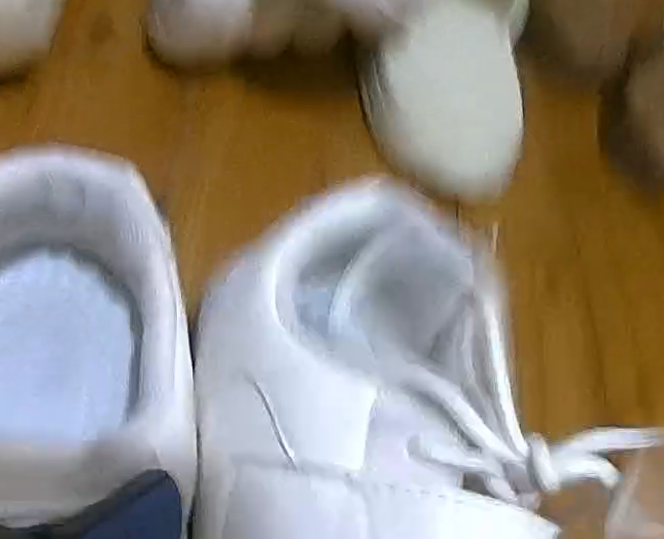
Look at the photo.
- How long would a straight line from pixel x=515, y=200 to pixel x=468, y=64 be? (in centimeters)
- 7.7 centimeters
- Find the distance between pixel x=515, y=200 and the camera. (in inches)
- It's 15.4 inches away.
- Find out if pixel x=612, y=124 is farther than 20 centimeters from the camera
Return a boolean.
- True
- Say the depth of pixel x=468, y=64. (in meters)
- Depth: 0.395 meters.
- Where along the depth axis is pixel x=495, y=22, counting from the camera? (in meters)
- It's roughly 0.432 meters from the lens.
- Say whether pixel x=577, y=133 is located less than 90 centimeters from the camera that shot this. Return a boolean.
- True
